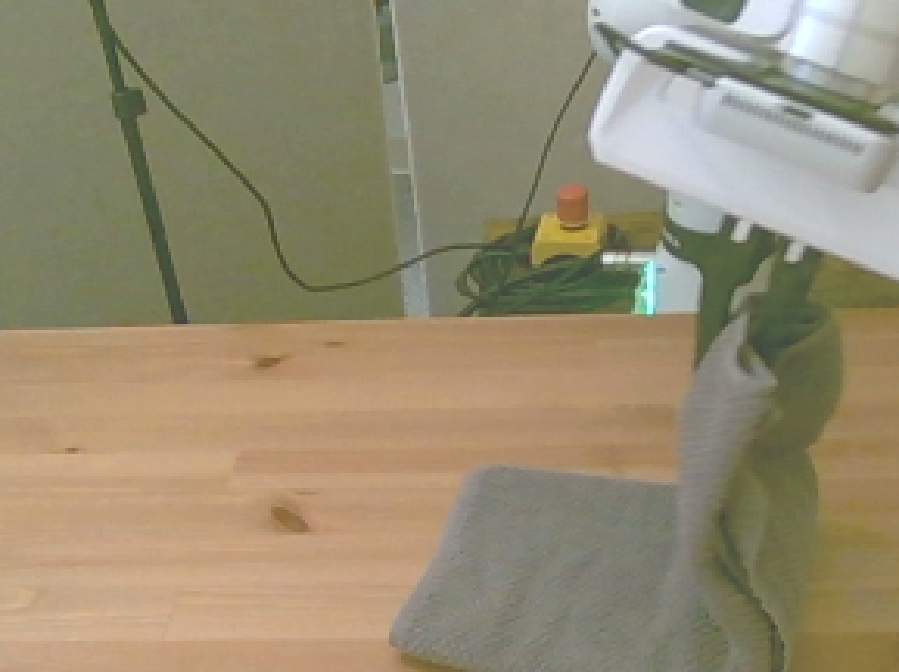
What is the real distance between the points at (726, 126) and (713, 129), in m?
0.006
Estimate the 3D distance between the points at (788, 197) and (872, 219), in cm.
4.0
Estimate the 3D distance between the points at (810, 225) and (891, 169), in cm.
4.4
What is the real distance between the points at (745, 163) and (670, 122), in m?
0.041
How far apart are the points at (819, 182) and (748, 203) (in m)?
0.035
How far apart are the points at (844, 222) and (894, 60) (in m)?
0.077
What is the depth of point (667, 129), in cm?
57.8
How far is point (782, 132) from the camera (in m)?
0.561
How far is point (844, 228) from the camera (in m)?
0.561
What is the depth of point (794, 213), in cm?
56.8
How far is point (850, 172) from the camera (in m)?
0.553
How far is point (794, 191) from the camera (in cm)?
56.5
